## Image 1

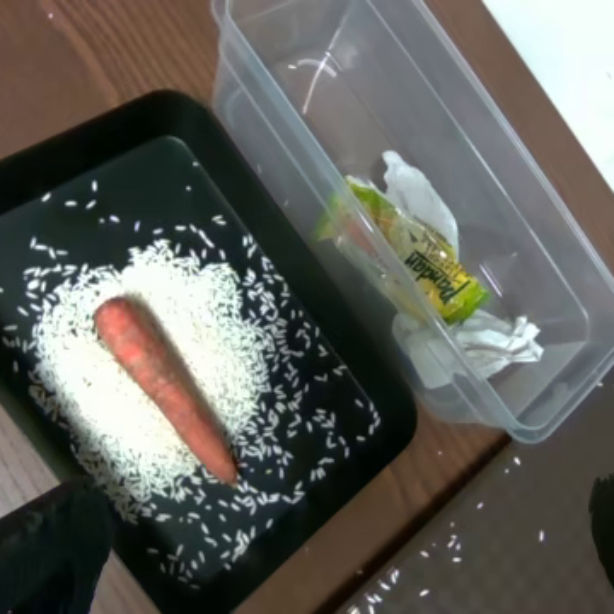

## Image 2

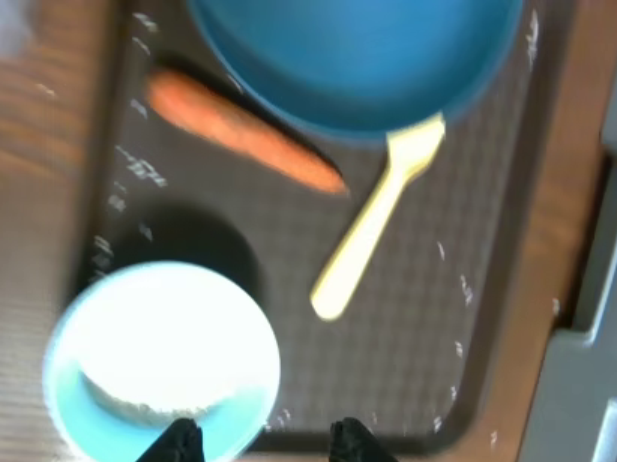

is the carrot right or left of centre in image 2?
Left

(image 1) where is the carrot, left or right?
Left

